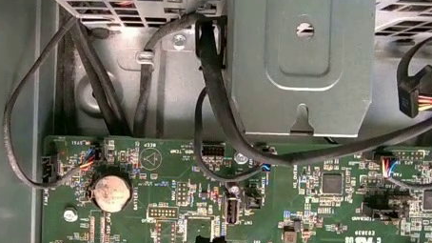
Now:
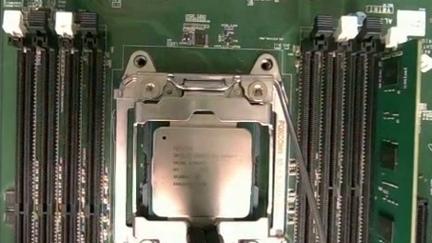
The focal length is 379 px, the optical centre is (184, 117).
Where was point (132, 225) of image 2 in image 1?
out of view
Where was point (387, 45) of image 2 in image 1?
out of view
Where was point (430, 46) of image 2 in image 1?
out of view
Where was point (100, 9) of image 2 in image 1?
out of view
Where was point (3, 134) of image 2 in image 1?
out of view
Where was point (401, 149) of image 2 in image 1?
out of view
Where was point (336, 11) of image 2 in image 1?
out of view
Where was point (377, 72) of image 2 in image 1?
out of view
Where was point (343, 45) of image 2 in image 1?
out of view
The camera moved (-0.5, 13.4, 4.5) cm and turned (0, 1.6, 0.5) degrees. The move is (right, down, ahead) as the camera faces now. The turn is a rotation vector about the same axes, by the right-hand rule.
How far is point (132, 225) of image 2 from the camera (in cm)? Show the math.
Same point in image 1: out of view, so can't triangulate
Estimated depth ≈ 16.3 cm
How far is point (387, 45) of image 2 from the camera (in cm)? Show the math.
Same point in image 1: out of view, so can't triangulate
Estimated depth ≈ 15.5 cm
